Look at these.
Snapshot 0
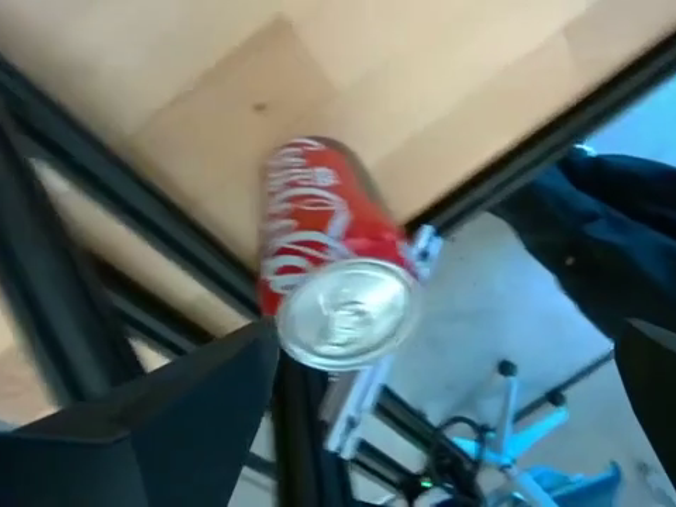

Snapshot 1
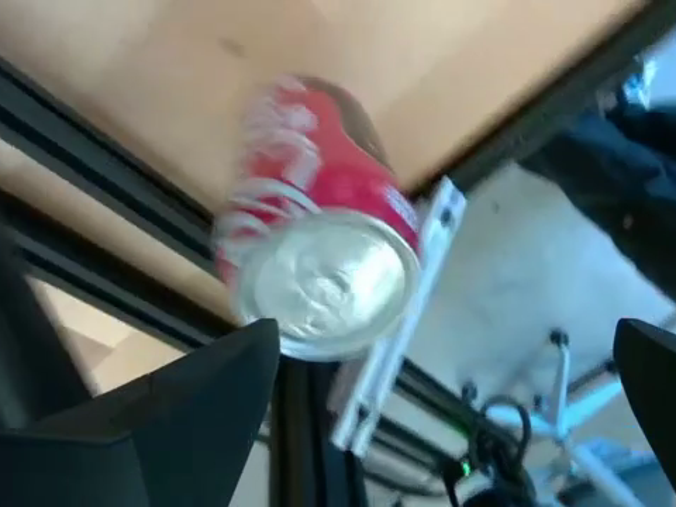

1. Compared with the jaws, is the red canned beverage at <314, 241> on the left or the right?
left
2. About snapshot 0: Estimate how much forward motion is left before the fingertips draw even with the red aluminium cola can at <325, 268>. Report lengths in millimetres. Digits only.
54
